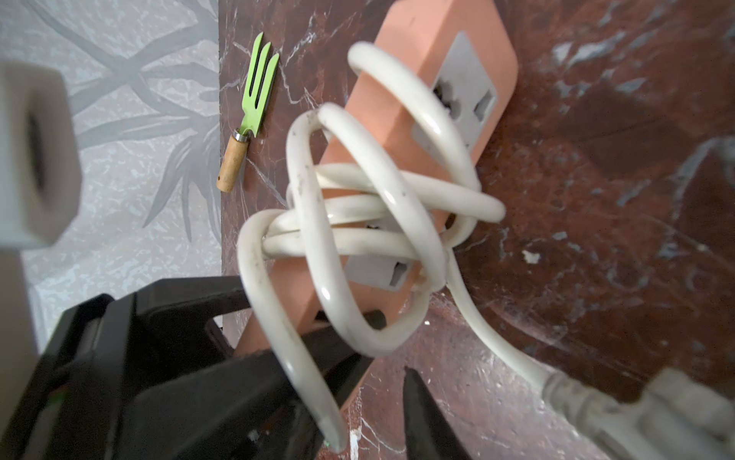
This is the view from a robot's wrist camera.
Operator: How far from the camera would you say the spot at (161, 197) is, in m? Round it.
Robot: About 0.44 meters
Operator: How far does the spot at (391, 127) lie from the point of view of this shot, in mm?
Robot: About 80 millimeters
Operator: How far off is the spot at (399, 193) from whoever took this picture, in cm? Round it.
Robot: About 7 centimeters
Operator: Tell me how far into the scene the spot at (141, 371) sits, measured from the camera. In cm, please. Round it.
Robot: About 8 centimeters
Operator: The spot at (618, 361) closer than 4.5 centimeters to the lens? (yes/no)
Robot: No
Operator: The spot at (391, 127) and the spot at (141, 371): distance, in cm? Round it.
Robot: About 10 centimeters
